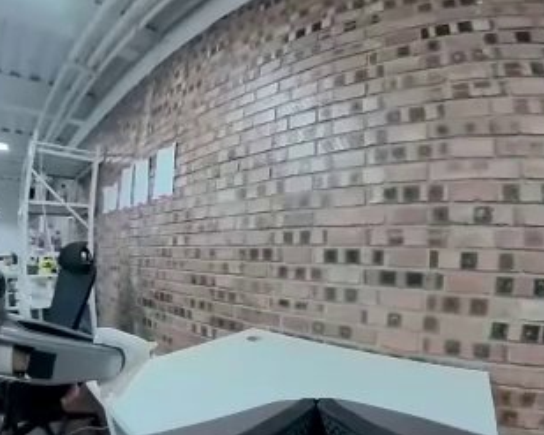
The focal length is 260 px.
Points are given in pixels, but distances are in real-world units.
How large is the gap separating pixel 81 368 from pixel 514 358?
0.833 metres

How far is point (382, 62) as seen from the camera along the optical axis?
80.2cm

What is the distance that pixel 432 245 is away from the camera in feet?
2.070

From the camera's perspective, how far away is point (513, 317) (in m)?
0.463

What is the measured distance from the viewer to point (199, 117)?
139.8 centimetres

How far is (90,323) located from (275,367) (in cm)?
239.4

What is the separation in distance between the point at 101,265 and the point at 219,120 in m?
1.726

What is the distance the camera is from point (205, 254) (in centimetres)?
121.7

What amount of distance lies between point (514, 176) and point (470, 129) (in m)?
0.177

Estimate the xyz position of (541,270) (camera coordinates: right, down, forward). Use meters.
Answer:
(0.648, 0.099, 0.442)

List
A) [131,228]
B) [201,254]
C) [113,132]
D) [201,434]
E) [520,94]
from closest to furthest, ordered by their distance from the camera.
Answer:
[201,434] < [520,94] < [201,254] < [131,228] < [113,132]

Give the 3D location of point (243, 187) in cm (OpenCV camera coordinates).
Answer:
(-11.5, -12.2, 110.7)

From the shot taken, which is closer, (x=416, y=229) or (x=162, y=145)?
(x=416, y=229)

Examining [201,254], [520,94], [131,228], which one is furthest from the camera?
[131,228]

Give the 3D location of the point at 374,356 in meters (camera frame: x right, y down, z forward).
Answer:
(0.284, 0.390, 0.644)

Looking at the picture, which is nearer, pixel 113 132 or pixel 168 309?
pixel 168 309

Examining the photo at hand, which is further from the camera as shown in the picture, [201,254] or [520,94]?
[201,254]

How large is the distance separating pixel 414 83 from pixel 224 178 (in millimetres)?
820

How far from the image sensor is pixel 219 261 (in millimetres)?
1150

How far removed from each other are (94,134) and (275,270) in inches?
115.45

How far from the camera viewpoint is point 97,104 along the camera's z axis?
2.934 m

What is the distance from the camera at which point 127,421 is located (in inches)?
14.27

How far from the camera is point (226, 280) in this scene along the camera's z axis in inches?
43.62
